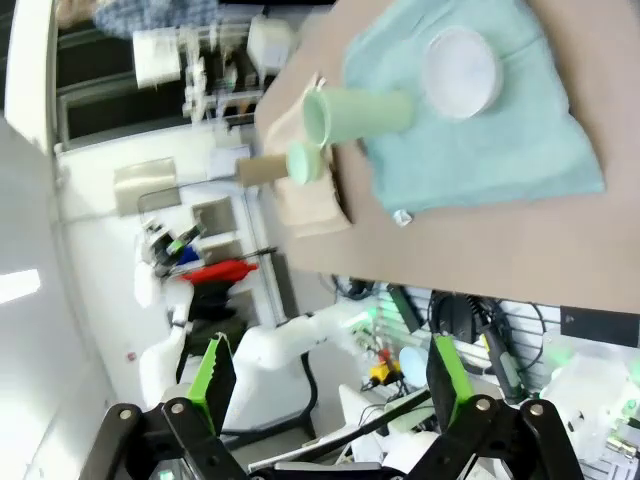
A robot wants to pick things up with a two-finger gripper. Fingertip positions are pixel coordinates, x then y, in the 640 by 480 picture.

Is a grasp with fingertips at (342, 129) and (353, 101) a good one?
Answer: No

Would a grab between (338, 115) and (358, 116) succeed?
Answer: Yes

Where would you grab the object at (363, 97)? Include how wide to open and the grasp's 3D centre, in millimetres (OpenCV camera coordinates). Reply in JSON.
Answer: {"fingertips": [[337, 84], [337, 145]], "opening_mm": 88, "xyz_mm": [18, -183, 482]}

